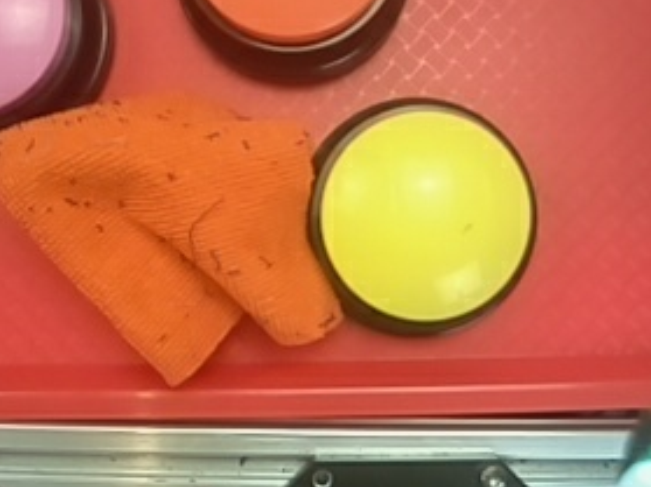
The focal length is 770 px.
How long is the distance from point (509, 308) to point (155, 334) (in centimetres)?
13.2

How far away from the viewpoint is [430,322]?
0.893ft

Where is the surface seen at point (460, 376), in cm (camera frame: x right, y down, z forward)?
(5.0, 4.9, 28.3)

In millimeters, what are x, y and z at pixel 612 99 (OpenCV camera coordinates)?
(112, -57, 299)

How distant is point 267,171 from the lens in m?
0.250

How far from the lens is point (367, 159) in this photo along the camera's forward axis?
258 millimetres

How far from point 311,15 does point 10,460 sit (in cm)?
19.6

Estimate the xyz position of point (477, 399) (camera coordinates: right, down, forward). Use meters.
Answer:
(0.055, 0.057, 0.279)

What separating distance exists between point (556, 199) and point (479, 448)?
9.9 cm

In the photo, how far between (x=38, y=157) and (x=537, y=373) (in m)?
0.190

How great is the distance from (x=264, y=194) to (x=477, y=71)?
0.345ft

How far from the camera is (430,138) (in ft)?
0.848

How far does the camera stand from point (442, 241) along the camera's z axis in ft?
0.842

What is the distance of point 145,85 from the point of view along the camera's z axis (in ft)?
0.973

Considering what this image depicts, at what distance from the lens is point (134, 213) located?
251 millimetres

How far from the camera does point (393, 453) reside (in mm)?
276

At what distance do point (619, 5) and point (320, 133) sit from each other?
13.0 centimetres

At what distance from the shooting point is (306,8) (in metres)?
0.262
